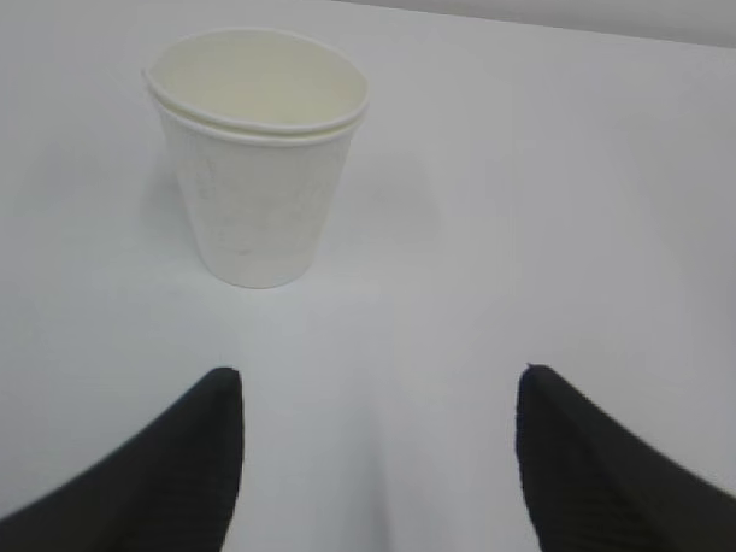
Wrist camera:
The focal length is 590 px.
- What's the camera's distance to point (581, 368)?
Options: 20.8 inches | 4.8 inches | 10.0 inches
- 10.0 inches
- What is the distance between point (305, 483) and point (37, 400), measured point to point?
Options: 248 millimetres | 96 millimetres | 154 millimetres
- 96 millimetres
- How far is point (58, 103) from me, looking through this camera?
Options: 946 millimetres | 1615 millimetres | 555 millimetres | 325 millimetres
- 325 millimetres
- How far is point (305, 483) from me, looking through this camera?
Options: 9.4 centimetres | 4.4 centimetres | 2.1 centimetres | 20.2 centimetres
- 20.2 centimetres
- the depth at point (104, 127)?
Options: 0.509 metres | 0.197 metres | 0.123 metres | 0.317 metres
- 0.317 metres
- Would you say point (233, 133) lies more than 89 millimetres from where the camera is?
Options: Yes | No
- Yes
